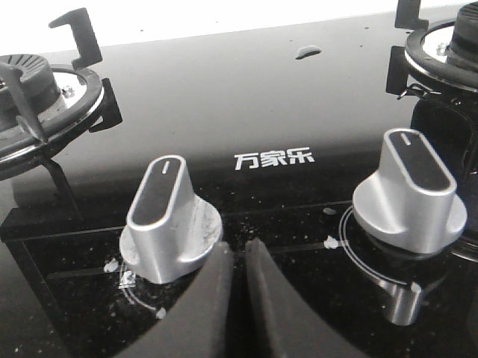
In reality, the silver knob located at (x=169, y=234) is 4.0 cm wide.
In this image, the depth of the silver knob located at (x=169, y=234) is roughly 13.7 cm.
